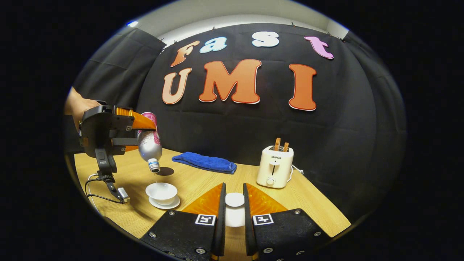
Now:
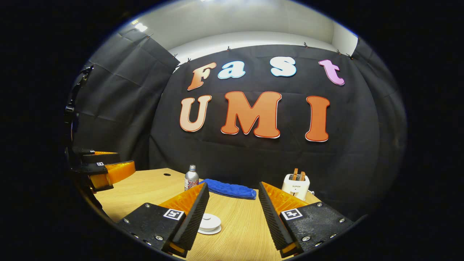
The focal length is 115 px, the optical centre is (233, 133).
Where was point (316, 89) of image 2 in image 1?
[300, 58]
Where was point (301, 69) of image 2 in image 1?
[284, 42]
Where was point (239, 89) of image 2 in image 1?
[219, 59]
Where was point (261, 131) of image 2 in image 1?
[240, 96]
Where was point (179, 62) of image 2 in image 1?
[166, 45]
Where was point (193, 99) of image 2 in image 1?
[174, 74]
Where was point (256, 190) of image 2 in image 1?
[237, 165]
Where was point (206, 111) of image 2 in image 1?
[186, 83]
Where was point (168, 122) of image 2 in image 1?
[151, 98]
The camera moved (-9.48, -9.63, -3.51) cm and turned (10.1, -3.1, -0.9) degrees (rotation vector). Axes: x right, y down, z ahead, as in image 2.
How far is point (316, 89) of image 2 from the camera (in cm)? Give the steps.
Match in image 1: (300, 58)
Lens distortion: too large to triangulate
Estimated depth ~ 55.0 cm
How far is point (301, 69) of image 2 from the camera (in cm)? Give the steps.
Match in image 1: (284, 42)
Lens distortion: too large to triangulate
Estimated depth ~ 61.7 cm
